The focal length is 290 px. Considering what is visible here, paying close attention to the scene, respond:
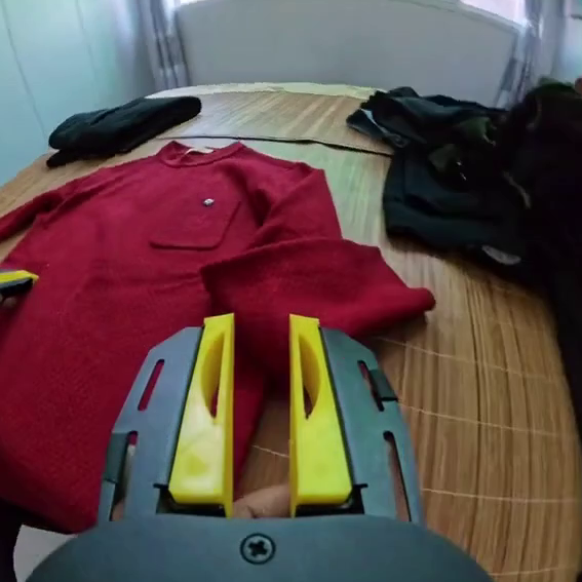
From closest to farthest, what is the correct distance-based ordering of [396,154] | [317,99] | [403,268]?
1. [403,268]
2. [396,154]
3. [317,99]

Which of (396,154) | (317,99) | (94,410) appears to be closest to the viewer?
(94,410)

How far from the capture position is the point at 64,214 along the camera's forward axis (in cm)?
51.6

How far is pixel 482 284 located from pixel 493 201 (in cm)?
16.0

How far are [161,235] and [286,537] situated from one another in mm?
446

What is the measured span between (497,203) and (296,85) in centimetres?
132.1

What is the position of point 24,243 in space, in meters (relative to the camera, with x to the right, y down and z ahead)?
(-0.581, -0.130, 0.458)

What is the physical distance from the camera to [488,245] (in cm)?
36.3

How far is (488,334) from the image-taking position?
11.98 inches

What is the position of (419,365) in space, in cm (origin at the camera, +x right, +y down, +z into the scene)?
(13.7, 7.5, 28.0)

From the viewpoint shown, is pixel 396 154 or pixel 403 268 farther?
pixel 396 154

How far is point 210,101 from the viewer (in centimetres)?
114.5

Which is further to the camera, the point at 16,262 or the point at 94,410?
the point at 16,262

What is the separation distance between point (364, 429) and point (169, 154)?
2.495 feet

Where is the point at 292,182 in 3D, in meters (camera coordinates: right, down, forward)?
(0.004, -0.195, 0.499)

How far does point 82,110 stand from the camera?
1.509m

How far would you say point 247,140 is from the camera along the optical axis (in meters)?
0.722

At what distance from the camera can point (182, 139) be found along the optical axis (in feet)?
2.547

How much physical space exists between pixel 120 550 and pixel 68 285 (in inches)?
17.64

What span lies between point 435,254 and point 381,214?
4.72 inches

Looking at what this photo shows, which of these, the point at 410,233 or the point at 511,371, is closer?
the point at 511,371

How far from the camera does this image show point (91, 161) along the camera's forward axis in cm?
76.1

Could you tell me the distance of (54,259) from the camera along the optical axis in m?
0.406
